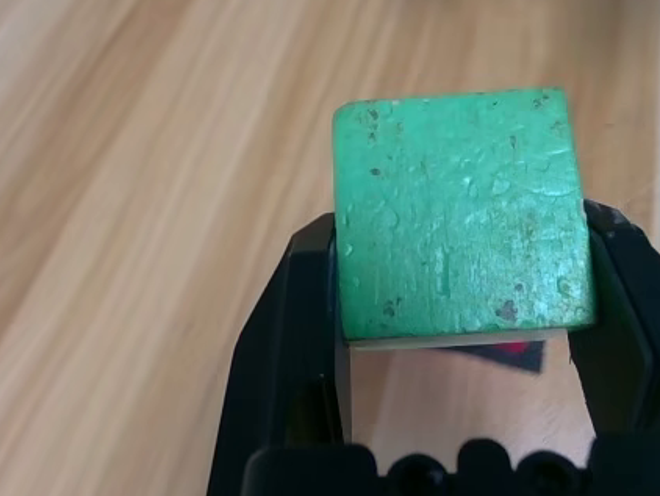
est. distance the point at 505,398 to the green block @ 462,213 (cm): 12.0
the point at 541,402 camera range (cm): 19.8
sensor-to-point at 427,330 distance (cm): 9.9
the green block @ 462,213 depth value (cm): 9.9
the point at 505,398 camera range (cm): 20.1
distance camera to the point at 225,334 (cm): 22.1
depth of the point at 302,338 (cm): 8.8
